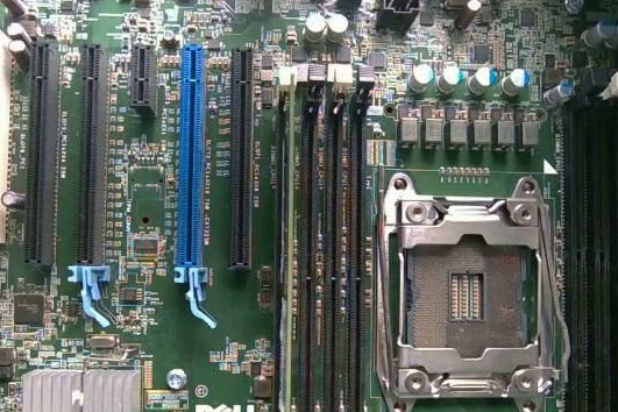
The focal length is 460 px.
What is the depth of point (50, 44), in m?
0.185
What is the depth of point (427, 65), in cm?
19.9
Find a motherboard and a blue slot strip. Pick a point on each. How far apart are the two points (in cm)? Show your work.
Motherboard: pixel (224, 214), depth ≈ 19.4 cm
Blue slot strip: pixel (190, 271), depth ≈ 18.0 cm
Offset across the image ≈ 2.7 cm
Depth offset = 19.4 − 18.0 = 1.4 cm
Total distance = √(offset across the image² + depth offset²) = √(2.7² + 1.4²) = 3.0 cm
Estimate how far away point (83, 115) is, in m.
0.188
